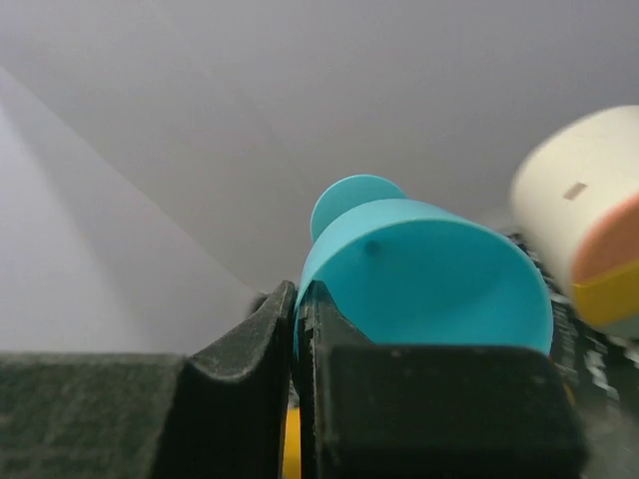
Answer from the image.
So how far away from us is the point at (143,164) in this picture?
(a) 3376 millimeters
(b) 1770 millimeters
(c) 928 millimeters
(d) 486 millimeters
(c)

I want to know how far the point at (310,155) is from the camera.
(a) 808 millimeters
(b) 3655 millimeters
(c) 2210 millimeters
(d) 1336 millimeters
(a)

Depth of the point at (133,224) from the viewer?
(a) 531 millimeters
(b) 297 millimeters
(c) 947 millimeters
(c)

Find the difference in distance from the camera, the point at (229,228) versus the point at (612,131).
(a) 1260 millimeters
(b) 265 millimeters
(c) 578 millimeters
(c)

Please report the distance between the lens and the point at (384,309).
(a) 184 millimeters
(b) 62 millimeters
(c) 107 millimeters
(a)

